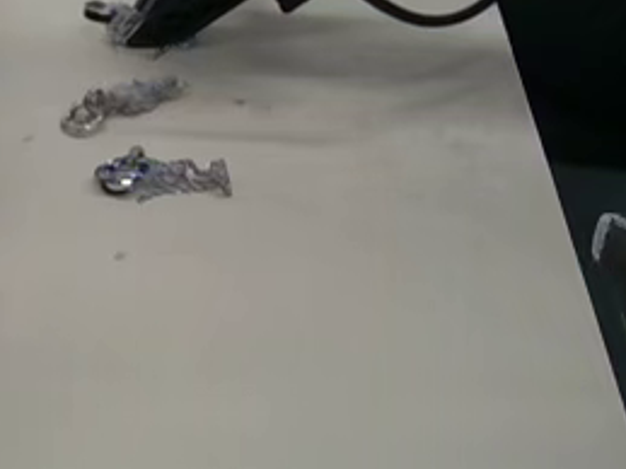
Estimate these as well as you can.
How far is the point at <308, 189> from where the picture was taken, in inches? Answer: The estimated depth of the point at <308, 189> from the camera is 14.8 inches.
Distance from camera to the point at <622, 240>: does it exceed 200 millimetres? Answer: No.
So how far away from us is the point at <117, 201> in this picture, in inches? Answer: Measured from the camera, the point at <117, 201> is 14.3 inches away.
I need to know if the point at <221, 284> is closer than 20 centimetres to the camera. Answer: No.
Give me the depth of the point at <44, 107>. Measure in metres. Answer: The point at <44, 107> is at a depth of 0.415 metres.
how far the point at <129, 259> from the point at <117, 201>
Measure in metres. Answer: Measured in 3D, the distance from the point at <129, 259> to the point at <117, 201> is 0.035 metres.
